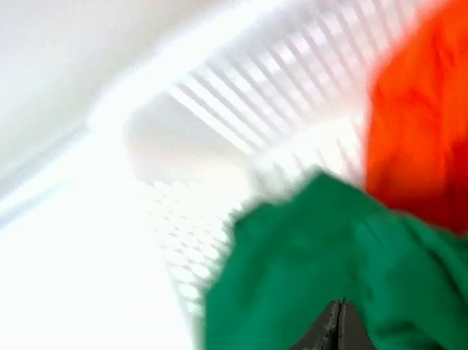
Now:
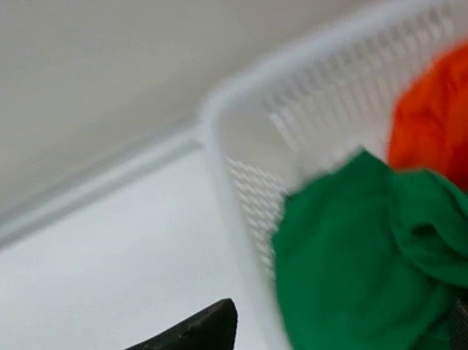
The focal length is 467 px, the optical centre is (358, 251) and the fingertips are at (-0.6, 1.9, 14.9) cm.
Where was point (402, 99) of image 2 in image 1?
[380, 74]
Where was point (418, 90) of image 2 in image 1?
[401, 62]
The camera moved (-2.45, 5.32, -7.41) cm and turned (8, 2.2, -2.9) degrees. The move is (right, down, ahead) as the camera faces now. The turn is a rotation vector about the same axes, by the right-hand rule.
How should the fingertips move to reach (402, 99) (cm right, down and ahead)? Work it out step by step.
In image 1: (380, 74)
Lens distortion: small
Corrected for the turn = (380, 74) rotated by (-8, -2.2, 2.9) degrees = (368, 146)
Disparity in y = 146 − 99 = 47 px
Pixels from centre = 146 − 251 = -105 px
Depth = (focal length × move down − pixels from centre × move ahead) ÷ disparity = (467 × 5.32 − (-105) × (-7.41)) ÷ 47 = (2484.44 − 778.05) ÷ 47 = 1706.39 ÷ 47 = 36.3 cm
Right of the camera = (x − centre x) × depth ÷ focal length = (402 − 358) × 36.3 ÷ 467 = 3.4 cm
Down from the camera = (y − centre y) × depth ÷ focal length = (99 − 251) × 36.3 ÷ 467 = -11.8 cm
From the fingertips = (right, down, depth) − fingertips = (3.4, -11.8, 36.3) − (-0.6, 1.9, 14.9) = (4.0, -13.7, 21.4) cm
Between the fingers? no
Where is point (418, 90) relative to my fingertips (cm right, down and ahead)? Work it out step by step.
In image 1: (401, 62)
Lens distortion: small
Corrected for the turn = (401, 62) rotated by (-8, -2.2, 2.9) degrees = (389, 137)
Disparity in y = 137 − 90 = 47 px
Pixels from centre = 137 − 251 = -114 px
Depth = (focal length × move down − pixels from centre × move ahead) ÷ disparity = (467 × 5.32 − (-114) × (-7.41)) ÷ 47 = (2484.44 − 844.74) ÷ 47 = 1639.7 ÷ 47 = 34.9 cm
Right of the camera ≈ 4.5 cm
Down from the camera ≈ -12.2 cm
From the fingertips = (right, down, depth) − fingertips = (4.5, -12.2, 34.9) − (-0.6, 1.9, 14.9) = (5.1, -14.1, 20.0) cm
Between the fingers? no
